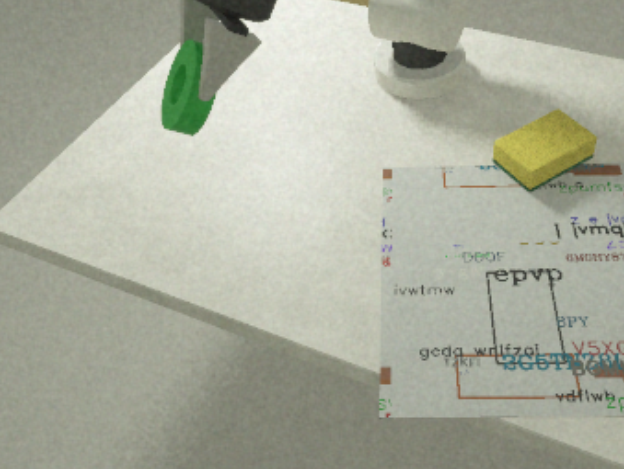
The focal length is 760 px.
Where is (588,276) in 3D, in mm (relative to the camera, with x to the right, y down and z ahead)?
(304, 47, 827)

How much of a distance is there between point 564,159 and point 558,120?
0.216 feet

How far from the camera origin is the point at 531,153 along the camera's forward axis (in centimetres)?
91.2

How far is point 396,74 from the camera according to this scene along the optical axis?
3.427 feet

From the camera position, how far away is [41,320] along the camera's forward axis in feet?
5.782

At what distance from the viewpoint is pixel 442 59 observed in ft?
3.449

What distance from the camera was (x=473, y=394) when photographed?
2.466ft

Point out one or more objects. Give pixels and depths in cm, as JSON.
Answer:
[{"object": "sponge", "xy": [543, 149], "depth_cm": 91.4}]

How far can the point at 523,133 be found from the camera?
0.938 m

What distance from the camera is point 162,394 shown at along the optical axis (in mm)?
1604

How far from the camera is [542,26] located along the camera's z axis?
2319mm

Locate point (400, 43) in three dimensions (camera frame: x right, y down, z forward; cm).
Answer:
(12.2, -26.4, 103.0)
